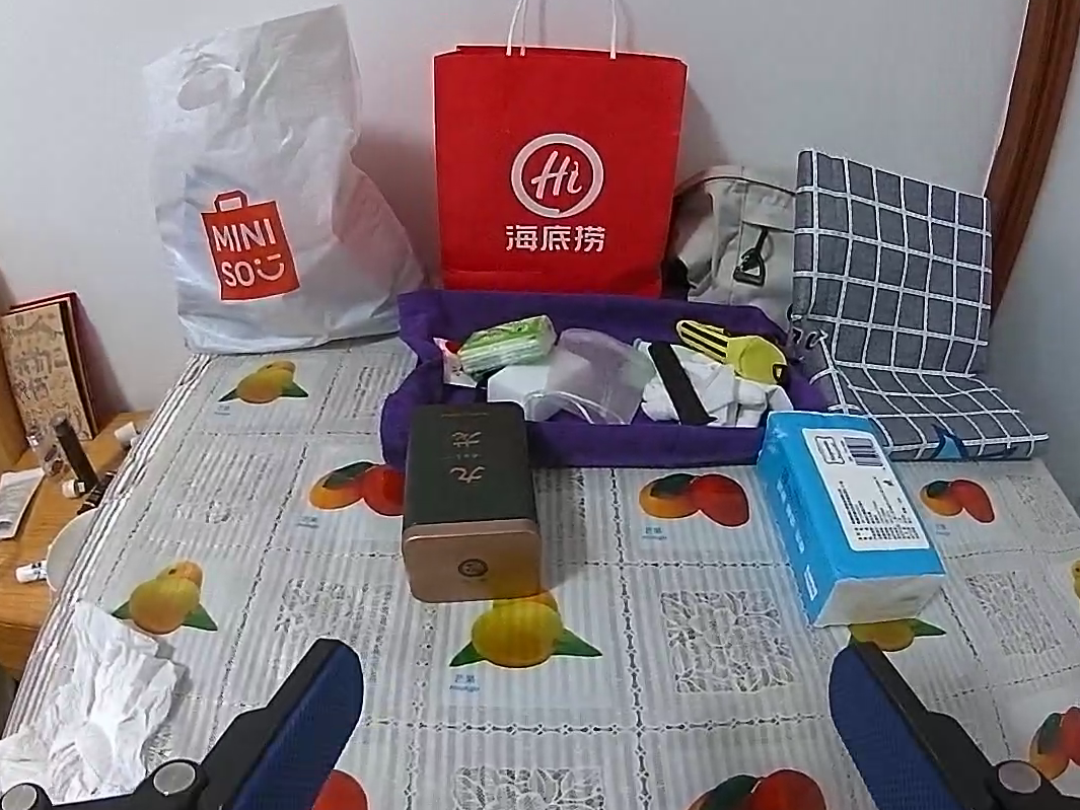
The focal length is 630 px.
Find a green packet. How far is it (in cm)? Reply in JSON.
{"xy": [506, 342], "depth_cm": 50.3}
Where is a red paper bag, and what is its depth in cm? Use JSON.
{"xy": [559, 179], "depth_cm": 53.7}
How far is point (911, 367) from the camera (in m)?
0.610
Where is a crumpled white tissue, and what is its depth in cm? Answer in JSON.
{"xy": [91, 715], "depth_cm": 27.0}
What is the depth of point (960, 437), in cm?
51.5
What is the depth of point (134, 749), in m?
0.263
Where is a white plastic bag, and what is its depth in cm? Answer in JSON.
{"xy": [260, 196], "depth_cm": 42.1}
